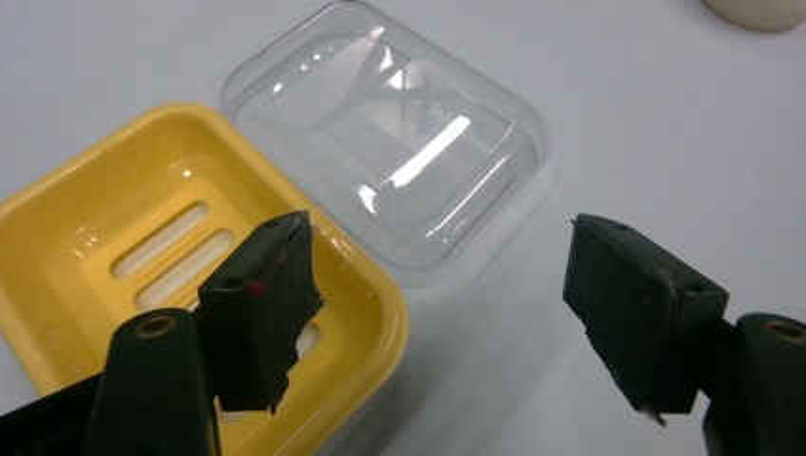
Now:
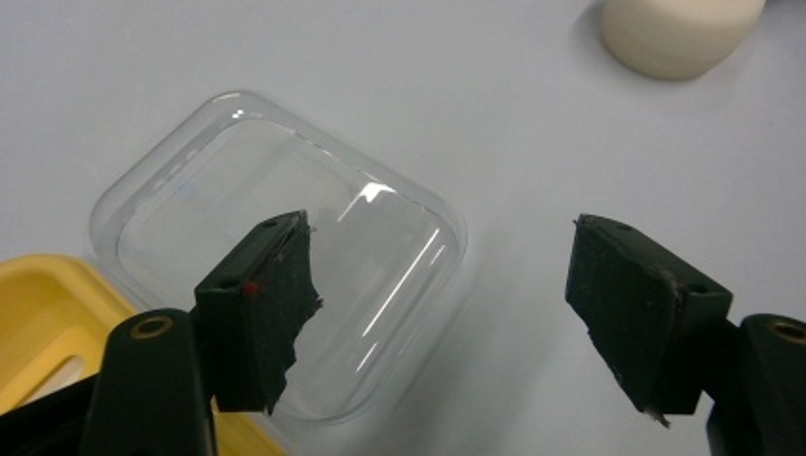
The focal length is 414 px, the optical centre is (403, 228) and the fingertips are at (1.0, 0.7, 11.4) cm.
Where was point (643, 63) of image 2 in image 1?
[737, 10]
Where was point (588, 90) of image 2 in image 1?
[677, 34]
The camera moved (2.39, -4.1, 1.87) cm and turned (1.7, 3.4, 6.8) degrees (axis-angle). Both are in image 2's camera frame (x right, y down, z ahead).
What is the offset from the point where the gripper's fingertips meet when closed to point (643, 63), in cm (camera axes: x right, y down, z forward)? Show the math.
Match in image 1: (737, 10)
Lens distortion: small
Corrected for the turn = (737, 10) rotated by (-1.7, -3.4, -6.8) degrees = (668, 0)
Disparity in y = 0 − 63 = -63 px
Pixels from centre = 0 − 228 = -228 px
Depth = (focal length × move down − pixels from centre × move ahead) ÷ disparity = (414 × (-4.1) − (-228) × 1.87) ÷ (-63) = (-1697.4 − (-426.36)) ÷ (-63) = -1271.04 ÷ (-63) = 20.2 cm
Right of the camera = (x − centre x) × depth ÷ focal length = (643 − 403) × 20.2 ÷ 414 = 11.7 cm
Down from the camera = (y − centre y) × depth ÷ focal length = (63 − 228) × 20.2 ÷ 414 = -8.1 cm
Offset = (right, down, depth) − fingertips = (11.7, -8.1, 20.2) − (1.0, 0.7, 11.4) = (10.7, -8.8, 8.8) cm
Between the fingers? no
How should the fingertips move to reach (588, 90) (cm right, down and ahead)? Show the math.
Match in image 1: (677, 34)
Lens distortion: small
Corrected for the turn = (677, 34) rotated by (-1.7, -3.4, -6.8) degrees = (617, 27)
Disparity in y = 27 − 90 = -63 px
Pixels from centre = 27 − 228 = -201 px
Depth = (focal length × move down − pixels from centre × move ahead) ÷ disparity = (414 × (-4.1) − (-201) × 1.87) ÷ (-63) = (-1697.4 − (-375.87)) ÷ (-63) = -1321.53 ÷ (-63) = 21.0 cm
Right of the camera ≈ 9.5 cm
Down from the camera ≈ -7.1 cm
Offset = (right, down, depth) − fingertips = (9.5, -7.1, 21.0) − (1.0, 0.7, 11.4) = (8.5, -7.8, 9.6) cm
Between the fingers? no
